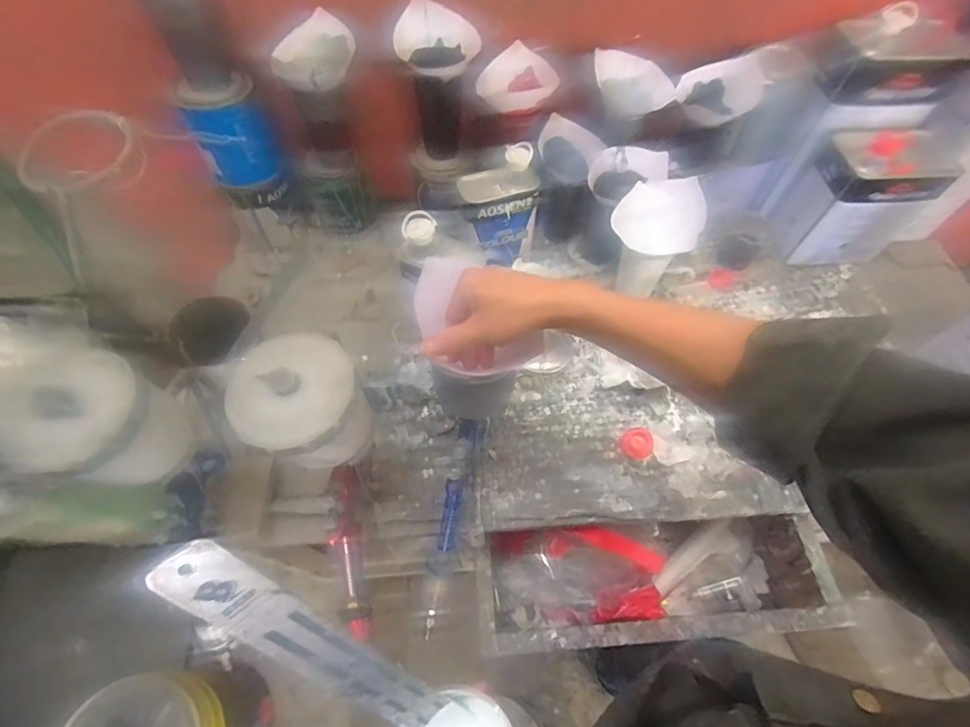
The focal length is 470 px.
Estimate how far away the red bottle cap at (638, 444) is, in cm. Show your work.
Edge pixels: (619, 444), (654, 444)
True span: about 4.9 cm
Apparent span = 654 - 619 = 35 px
Distance = focal length * true span / apparent span = 470 * 4.9 / 35 = 65.8 cm
